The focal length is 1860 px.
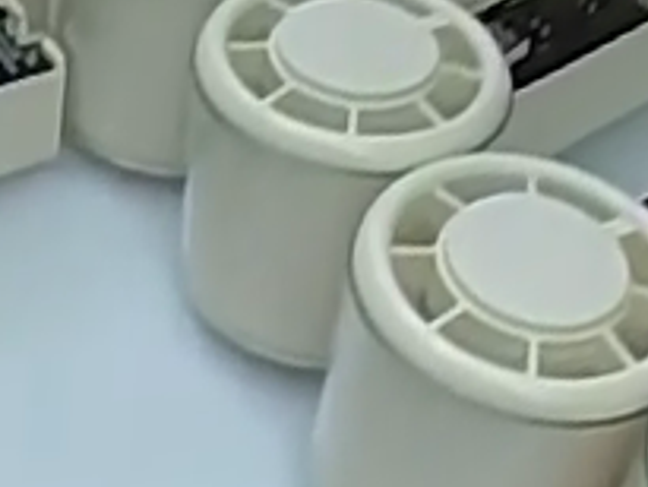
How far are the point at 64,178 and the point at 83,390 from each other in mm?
62

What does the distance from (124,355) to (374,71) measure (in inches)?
2.91

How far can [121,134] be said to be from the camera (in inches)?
15.43

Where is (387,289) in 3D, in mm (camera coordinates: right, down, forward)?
(10, 7, 297)

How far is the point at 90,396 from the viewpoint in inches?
13.68

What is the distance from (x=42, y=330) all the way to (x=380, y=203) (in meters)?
0.084

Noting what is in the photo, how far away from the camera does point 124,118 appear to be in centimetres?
38.8

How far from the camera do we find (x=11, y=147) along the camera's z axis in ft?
1.263

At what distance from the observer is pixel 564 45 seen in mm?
372

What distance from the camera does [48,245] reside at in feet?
1.240

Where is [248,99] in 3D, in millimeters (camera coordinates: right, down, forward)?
(-14, -26, 333)

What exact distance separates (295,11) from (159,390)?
76 mm

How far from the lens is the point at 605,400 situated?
0.947ft

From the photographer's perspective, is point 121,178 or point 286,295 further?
point 121,178

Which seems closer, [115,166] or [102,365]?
[102,365]

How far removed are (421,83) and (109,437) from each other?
0.087m

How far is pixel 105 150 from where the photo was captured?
397 mm

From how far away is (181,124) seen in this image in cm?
37.8

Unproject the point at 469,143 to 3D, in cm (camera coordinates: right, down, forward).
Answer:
(2.6, -1.8, 33.0)
